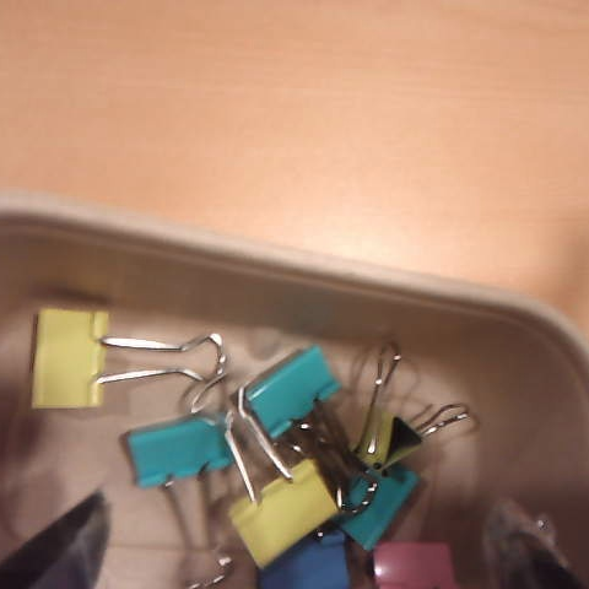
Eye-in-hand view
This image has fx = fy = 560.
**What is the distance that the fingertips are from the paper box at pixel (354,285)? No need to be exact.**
The gap is 7cm.

